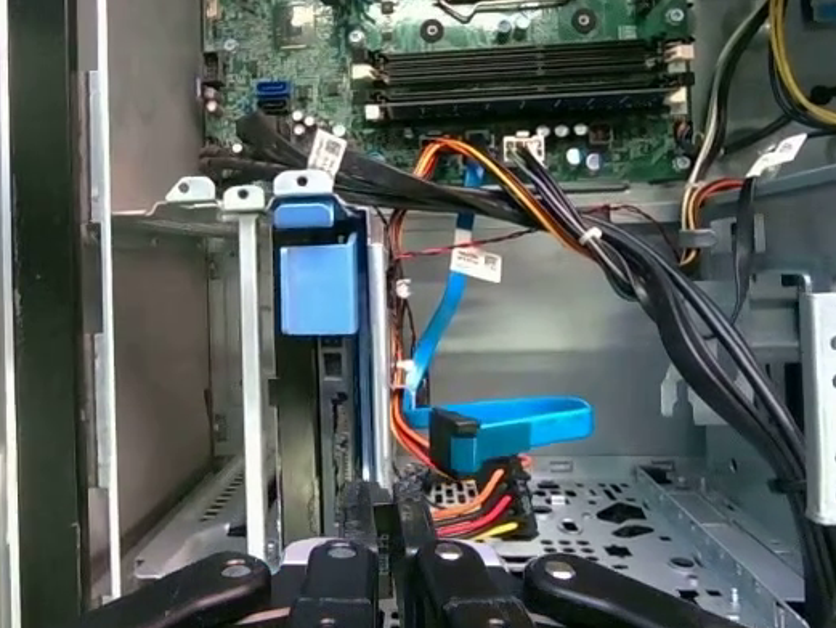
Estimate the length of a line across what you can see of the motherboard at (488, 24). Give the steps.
Real size ≈ 24.4 cm
Edges: (204, 24), (690, 24)
Size in pixels = 690 − 204 = 486 px
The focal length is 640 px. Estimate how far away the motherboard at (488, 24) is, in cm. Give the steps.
Distance from the camera = focal length × real size ÷ size in pixels = 640 × 24.4 ÷ 486 = 32.1 cm
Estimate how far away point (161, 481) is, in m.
0.262
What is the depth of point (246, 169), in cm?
28.0
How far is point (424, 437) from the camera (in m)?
0.239
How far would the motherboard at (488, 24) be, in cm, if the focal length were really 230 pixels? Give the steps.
Distance from the camera = focal length × real size ÷ size in pixels = 230 × 24.4 ÷ 486 = 11.5 cm
